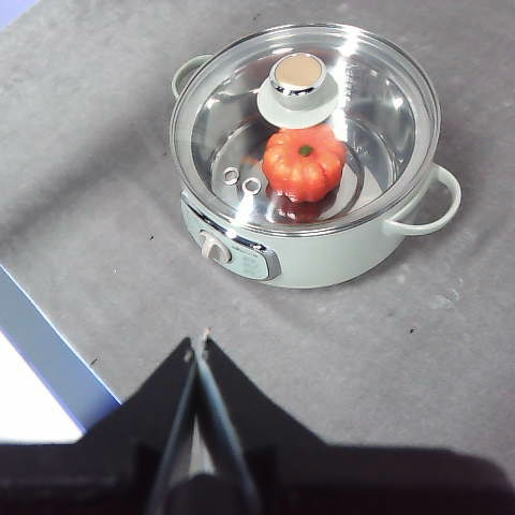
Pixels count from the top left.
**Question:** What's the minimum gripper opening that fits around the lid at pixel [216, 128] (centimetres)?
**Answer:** 24.0

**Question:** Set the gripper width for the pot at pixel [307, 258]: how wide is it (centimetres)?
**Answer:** 22.9

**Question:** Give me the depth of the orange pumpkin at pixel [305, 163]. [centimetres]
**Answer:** 46.6

